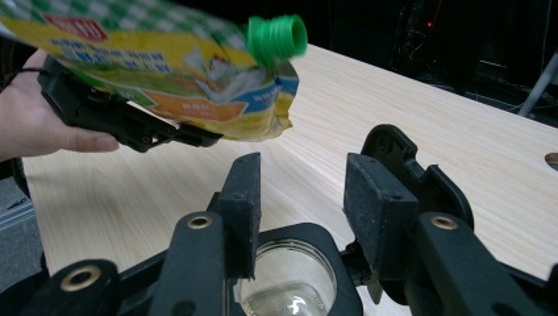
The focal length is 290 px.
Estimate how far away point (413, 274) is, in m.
0.070
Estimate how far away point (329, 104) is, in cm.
47.3
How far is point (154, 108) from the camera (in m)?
0.196
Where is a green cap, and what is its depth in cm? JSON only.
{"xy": [275, 36], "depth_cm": 11.6}
